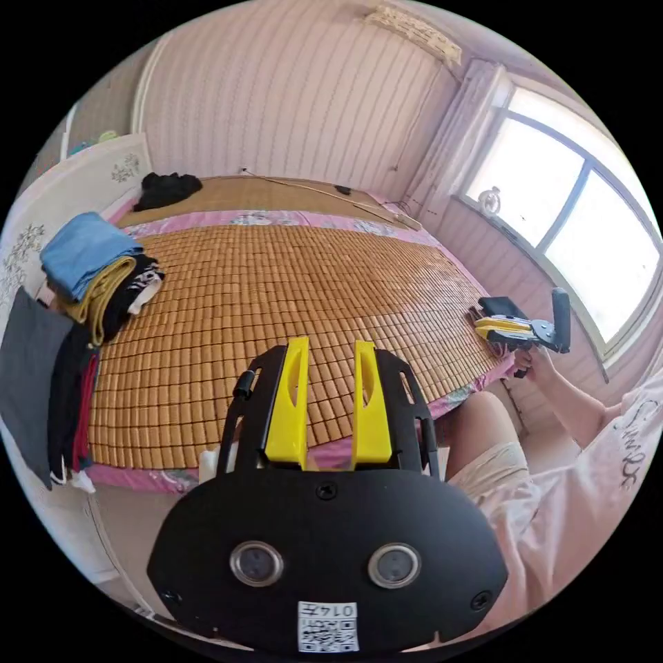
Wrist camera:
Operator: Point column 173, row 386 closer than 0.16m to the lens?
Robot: no
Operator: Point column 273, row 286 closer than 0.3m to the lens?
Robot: no
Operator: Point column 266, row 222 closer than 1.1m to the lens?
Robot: yes
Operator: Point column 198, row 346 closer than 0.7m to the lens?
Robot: yes
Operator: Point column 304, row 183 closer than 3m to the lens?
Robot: yes
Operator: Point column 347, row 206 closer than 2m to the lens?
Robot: yes
